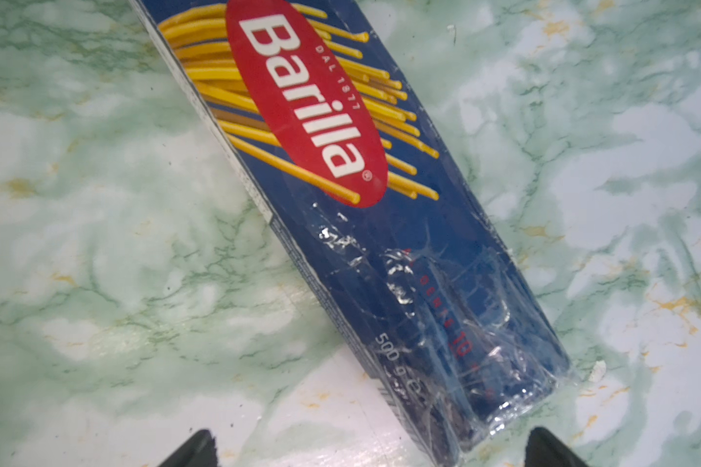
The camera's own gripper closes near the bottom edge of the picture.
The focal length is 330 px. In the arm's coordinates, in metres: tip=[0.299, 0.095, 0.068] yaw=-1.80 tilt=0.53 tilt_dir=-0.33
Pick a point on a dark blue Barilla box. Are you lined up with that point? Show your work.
Dark blue Barilla box: pixel (332, 178)
Going straight down, the gripper lands at: (359, 382)
Gap right in the picture: about -0.010 m
Gap up in the picture: about 0.076 m
Picture right, in the arm's axes = (cos(yaw), sin(yaw)) = (cos(-1.80), sin(-1.80)) = (-0.227, -0.974)
Picture up, in the arm's axes = (-sin(yaw), cos(yaw)) = (0.974, -0.227)
Move = gap right * picture right + gap up * picture up = -0.010 * (-0.227, -0.974) + 0.076 * (0.974, -0.227) = (0.076, -0.008) m
New position = tip + move = (0.299, 0.095) + (0.076, -0.008) = (0.375, 0.087) m
Distance to move = sqrt(0.076^2 + (-0.008)^2) = 0.076 m
Lined up (within 0.02 m)? 0.076 >= 0.02, so no
